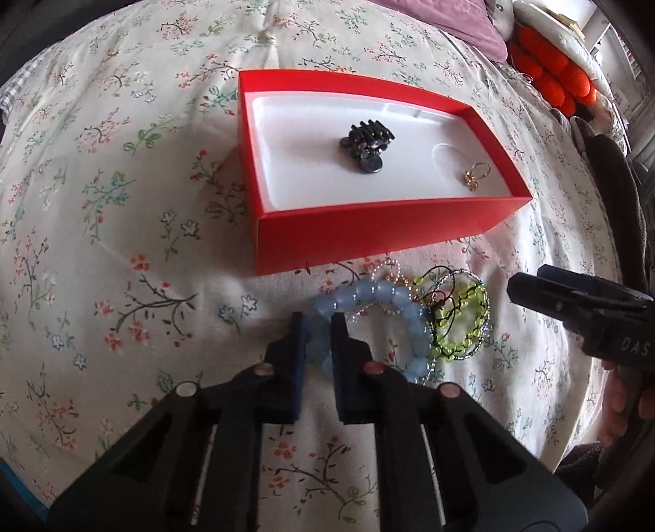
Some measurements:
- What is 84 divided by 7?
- 84 divided by 7 is 12.
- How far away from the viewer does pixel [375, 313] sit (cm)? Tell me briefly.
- Approximately 13.1 centimeters.
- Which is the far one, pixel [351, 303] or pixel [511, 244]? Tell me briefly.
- The farther one is pixel [511, 244].
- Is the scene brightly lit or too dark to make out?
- The scene is brightly lit, and the objects are easy to make out.
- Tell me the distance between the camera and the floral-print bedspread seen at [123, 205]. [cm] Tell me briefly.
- 11.1 centimeters, roughly.
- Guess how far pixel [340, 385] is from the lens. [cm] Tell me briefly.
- The depth is 7.3 centimeters.
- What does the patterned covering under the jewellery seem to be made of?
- It seems to be made of fabric.
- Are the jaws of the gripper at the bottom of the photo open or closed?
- The jaws are slightly open, with a narrow gap between them.
